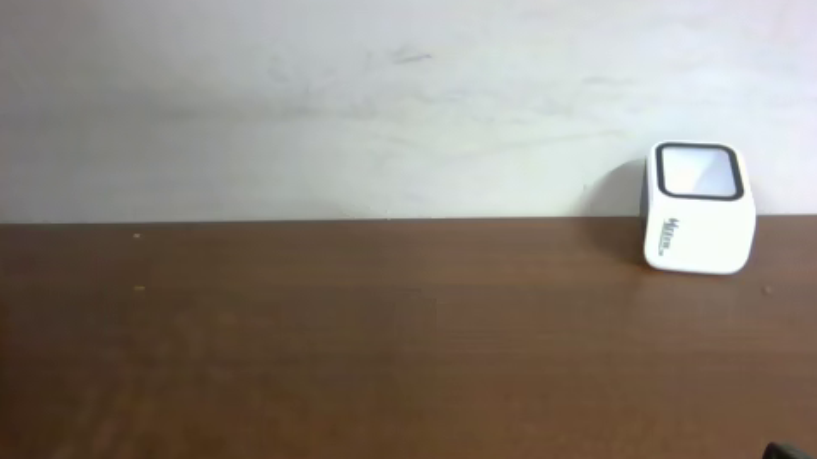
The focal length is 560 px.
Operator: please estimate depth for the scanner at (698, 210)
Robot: The z-distance from the camera to the scanner at (698, 210) is 486 mm.
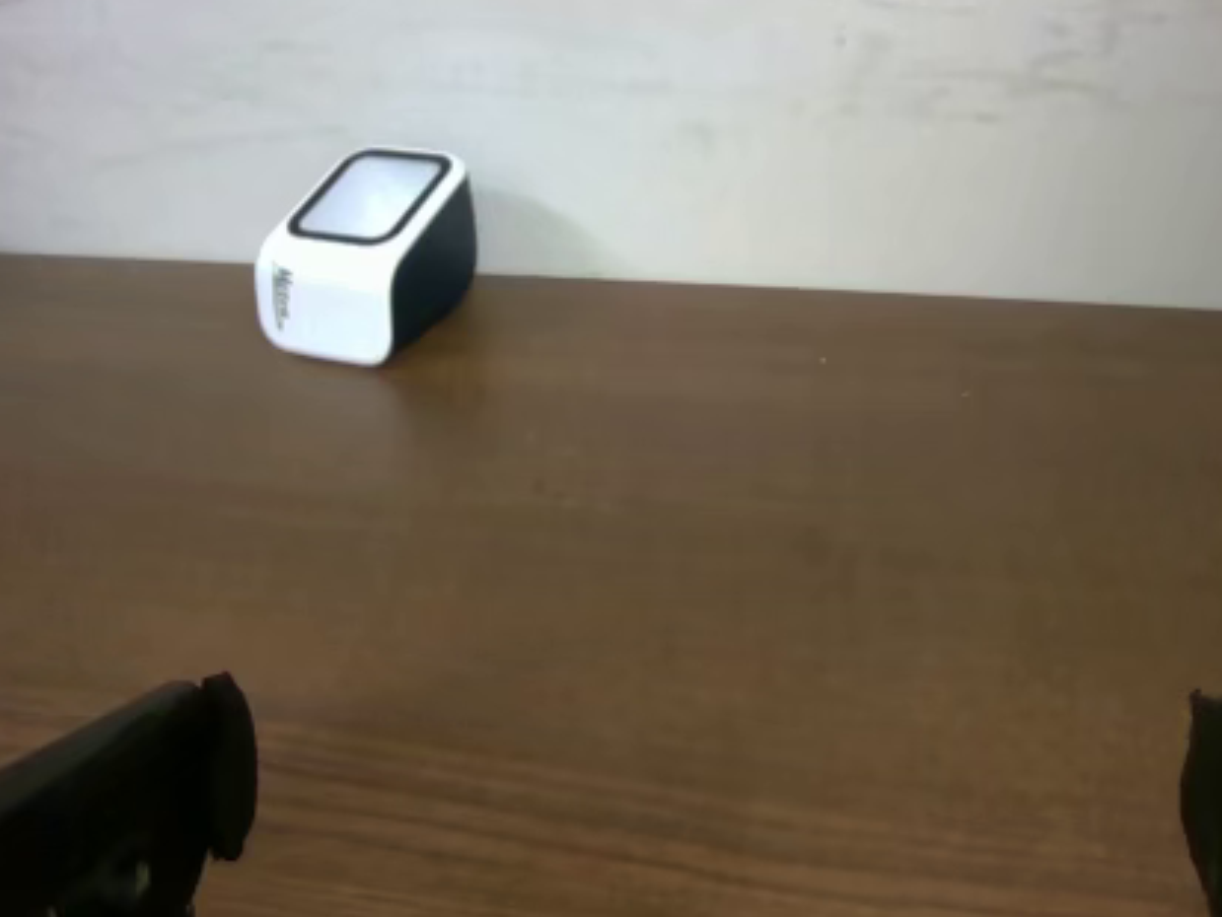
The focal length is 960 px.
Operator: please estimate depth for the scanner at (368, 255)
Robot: The z-distance from the camera to the scanner at (368, 255) is 513 mm.
